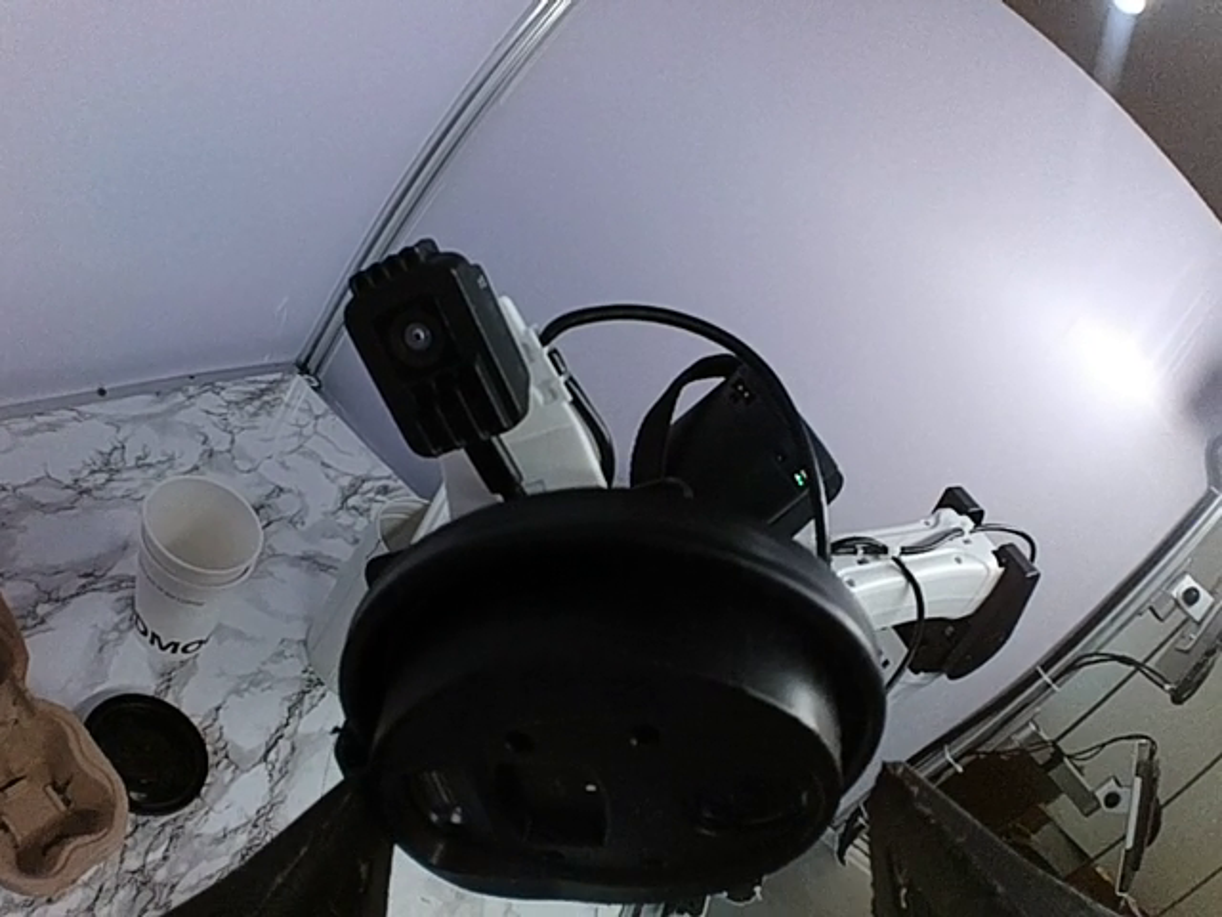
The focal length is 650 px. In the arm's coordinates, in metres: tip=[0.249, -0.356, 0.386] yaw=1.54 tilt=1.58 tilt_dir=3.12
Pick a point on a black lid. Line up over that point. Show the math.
Black lid: pixel (155, 746)
Going straight down, the gripper lands at: (628, 807)
Error right in the picture ≈ -0.120 m
Error up in the picture ≈ 0.163 m
Picture right, in the arm's axes = (cos(yaw), sin(yaw)) = (cos(1.54), sin(1.54)) = (0.031, 1.000)
Picture up, in the arm's axes = (-sin(yaw), cos(yaw)) = (-1.000, 0.031)
Move = error right × picture right + error up × picture up = -0.120 × (0.031, 1.000) + 0.163 × (-1.000, 0.031) = (-0.167, -0.115) m
Target = tip + move = (0.249, -0.356) + (-0.167, -0.115) = (0.082, -0.471) m
Distance to move = √((-0.167)² + (-0.115)²) = 0.203 m
Lined up already (within 0.02 m)? 0.203 ≥ 0.02, so no
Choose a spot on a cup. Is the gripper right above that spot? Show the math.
Cup: pixel (201, 533)
Going straight down, the gripper lands at: (628, 807)
Error right in the picture ≈ -0.174 m
Error up in the picture ≈ 0.283 m
Picture right, in the arm's axes = (cos(yaw), sin(yaw)) = (cos(1.54), sin(1.54)) = (0.031, 1.000)
Picture up, in the arm's axes = (-sin(yaw), cos(yaw)) = (-1.000, 0.031)
Move = error right × picture right + error up × picture up = -0.174 × (0.031, 1.000) + 0.283 × (-1.000, 0.031) = (-0.288, -0.165) m
Target = tip + move = (0.249, -0.356) + (-0.288, -0.165) = (-0.039, -0.521) m
Distance to move = √((-0.288)² + (-0.165)²) = 0.332 m
Lined up (within 0.02 m)? 0.332 ≥ 0.02, so no
